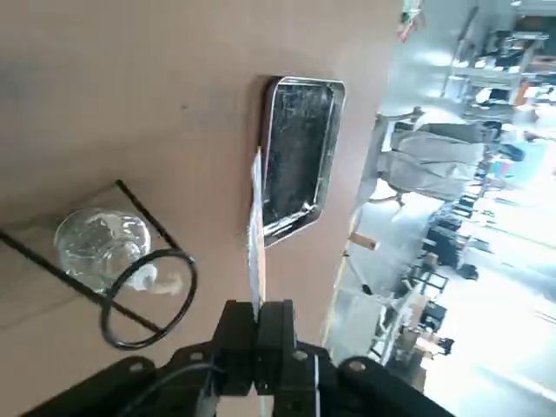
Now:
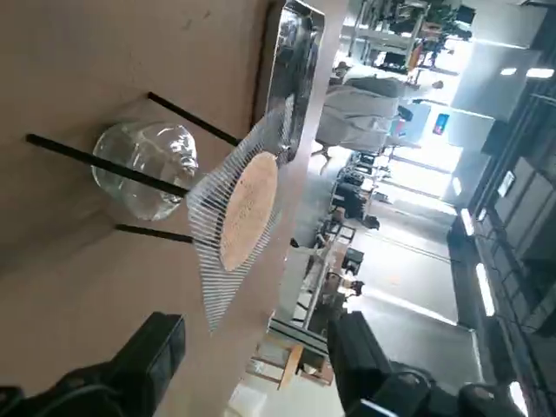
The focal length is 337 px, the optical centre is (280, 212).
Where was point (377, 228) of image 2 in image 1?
[475, 279]
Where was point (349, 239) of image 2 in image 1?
[440, 289]
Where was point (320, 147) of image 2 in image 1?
[393, 193]
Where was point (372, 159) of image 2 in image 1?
[472, 202]
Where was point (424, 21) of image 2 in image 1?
[536, 54]
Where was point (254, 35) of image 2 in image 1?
[248, 115]
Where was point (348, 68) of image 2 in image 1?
[423, 113]
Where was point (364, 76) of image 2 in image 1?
[441, 121]
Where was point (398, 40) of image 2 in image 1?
[500, 76]
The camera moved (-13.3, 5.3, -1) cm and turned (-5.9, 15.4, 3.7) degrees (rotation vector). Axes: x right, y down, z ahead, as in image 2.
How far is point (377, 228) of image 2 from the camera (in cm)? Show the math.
Match in image 1: (475, 279)
Lens distortion: small
Corrected for the turn = (475, 279) rotated by (5.9, -15.4, -3.7) degrees = (369, 230)
Shift in x = 369 - 377 = -8 px, too small to triangulate
Depth by eye ≈ 705.3 cm
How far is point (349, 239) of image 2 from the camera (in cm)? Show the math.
Match in image 1: (440, 289)
Lens distortion: small
Corrected for the turn = (440, 289) rotated by (5.9, -15.4, -3.7) degrees = (341, 242)
Shift in x = 341 - 349 = -8 px, too small to triangulate
Depth by eye ≈ 662.3 cm
